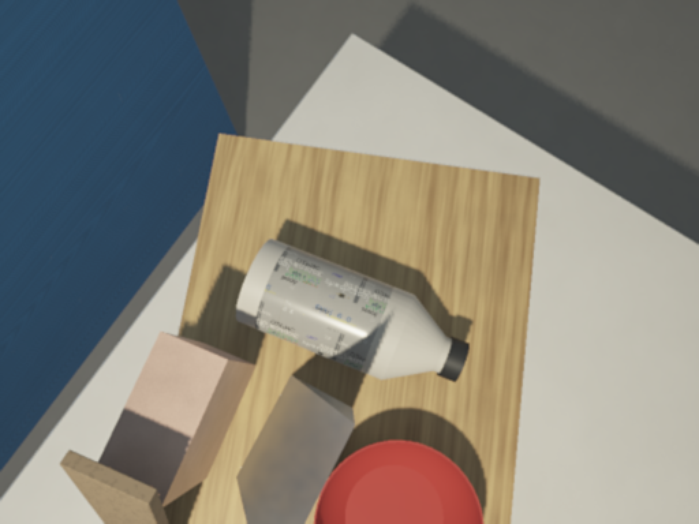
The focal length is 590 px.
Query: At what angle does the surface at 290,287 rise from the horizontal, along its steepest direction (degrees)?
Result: 1°
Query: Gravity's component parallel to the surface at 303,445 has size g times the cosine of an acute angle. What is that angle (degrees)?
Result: 17°
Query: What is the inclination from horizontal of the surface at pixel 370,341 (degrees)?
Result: 23°
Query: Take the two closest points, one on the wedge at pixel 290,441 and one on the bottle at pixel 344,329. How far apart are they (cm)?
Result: 2.2 centimetres
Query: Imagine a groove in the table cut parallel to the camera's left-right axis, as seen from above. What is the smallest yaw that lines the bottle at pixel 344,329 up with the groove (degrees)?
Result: 22°
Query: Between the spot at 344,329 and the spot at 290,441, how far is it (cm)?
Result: 8.2 centimetres
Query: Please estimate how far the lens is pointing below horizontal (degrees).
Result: 78°
